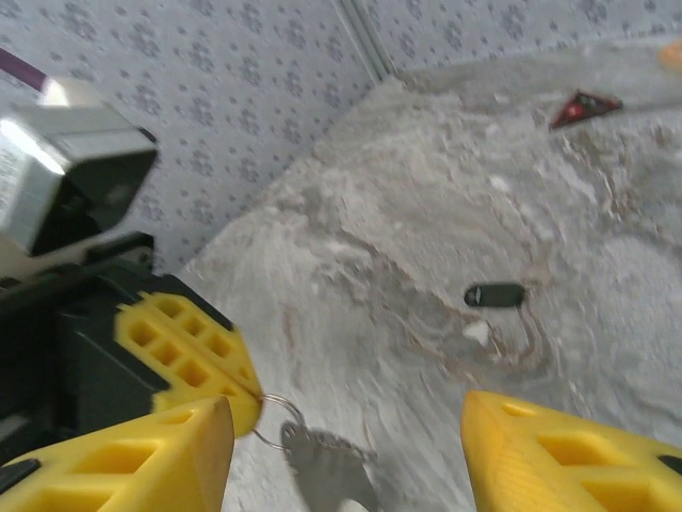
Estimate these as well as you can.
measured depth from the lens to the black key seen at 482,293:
33.5 centimetres
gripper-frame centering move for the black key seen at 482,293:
11.3 centimetres right / 9.8 centimetres down
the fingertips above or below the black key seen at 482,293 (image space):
below
